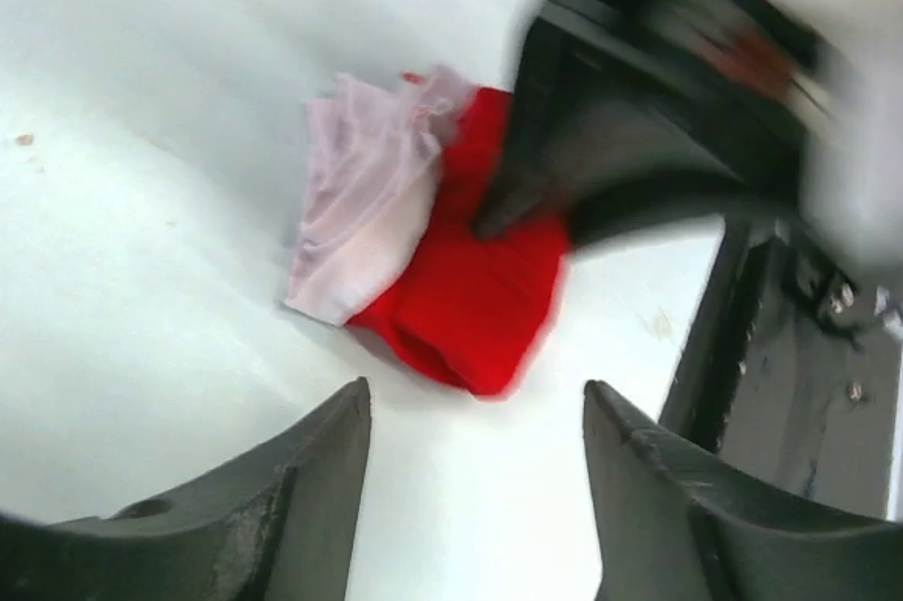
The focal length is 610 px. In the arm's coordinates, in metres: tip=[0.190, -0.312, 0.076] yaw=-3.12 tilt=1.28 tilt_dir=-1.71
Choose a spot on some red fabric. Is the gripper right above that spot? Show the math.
Red fabric: pixel (465, 313)
Going straight down, the gripper lands at: (377, 441)
Gap right in the picture ≈ 0.016 m
Gap up in the picture ≈ 0.039 m
Picture right, in the arm's axes = (cos(yaw), sin(yaw)) = (cos(-3.12), sin(-3.12)) = (-1.000, -0.022)
Picture up, in the arm's axes = (-sin(yaw), cos(yaw)) = (0.022, -1.000)
Move = gap right · picture right + gap up · picture up = 0.016 · (-1.000, -0.022) + 0.039 · (0.022, -1.000) = (-0.015, -0.039) m
Goal = tip + move = (0.190, -0.312) + (-0.015, -0.039) = (0.175, -0.351) m
Distance to move = √((-0.015)² + (-0.039)²) = 0.042 m
Lined up (within 0.02 m)? 0.042 ≥ 0.02, so no
